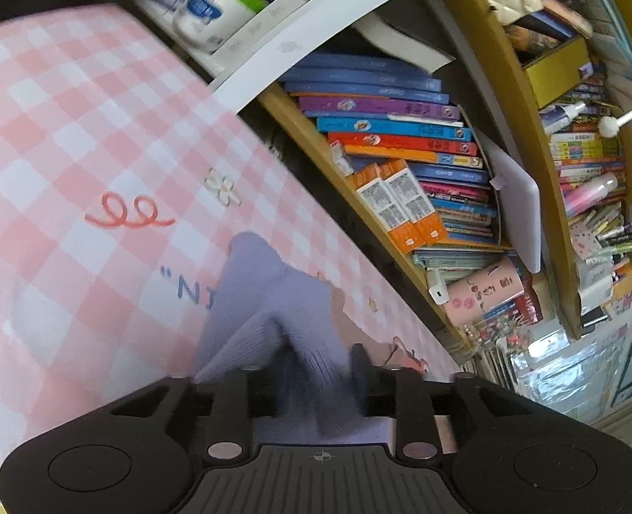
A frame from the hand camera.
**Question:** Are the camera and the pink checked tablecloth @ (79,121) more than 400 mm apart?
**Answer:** no

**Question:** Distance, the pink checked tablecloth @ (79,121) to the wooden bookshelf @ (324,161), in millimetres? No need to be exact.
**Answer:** 306 mm

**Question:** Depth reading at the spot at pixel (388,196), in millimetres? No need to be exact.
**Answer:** 460 mm

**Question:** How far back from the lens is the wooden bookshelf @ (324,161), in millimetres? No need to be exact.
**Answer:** 418 mm

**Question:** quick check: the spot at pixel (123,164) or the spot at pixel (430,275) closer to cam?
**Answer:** the spot at pixel (123,164)

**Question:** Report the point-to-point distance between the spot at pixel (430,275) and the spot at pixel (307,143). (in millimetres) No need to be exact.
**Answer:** 335 mm

